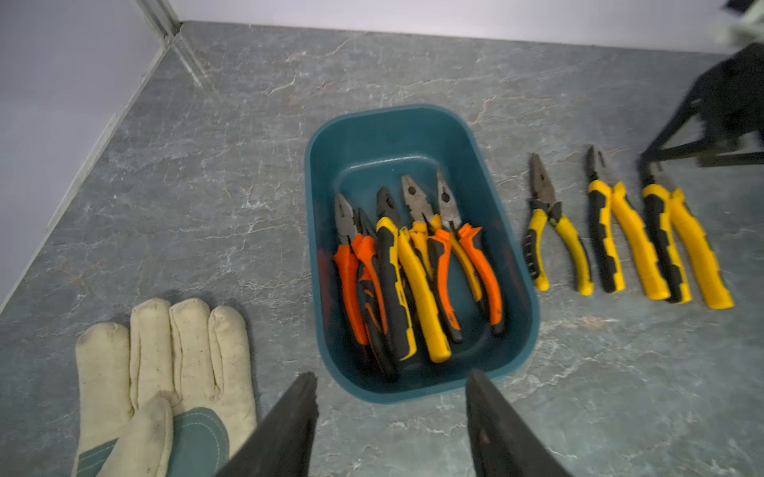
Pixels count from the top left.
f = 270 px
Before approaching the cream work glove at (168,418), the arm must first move 16.9 centimetres to the left and 12.5 centimetres down.
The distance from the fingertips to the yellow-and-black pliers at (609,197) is 32.6 centimetres.
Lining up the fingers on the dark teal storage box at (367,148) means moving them 2.0 centimetres to the left and 3.2 centimetres up.
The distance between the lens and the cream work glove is 20.8 centimetres.
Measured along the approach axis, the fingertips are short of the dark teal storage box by 25.4 centimetres.
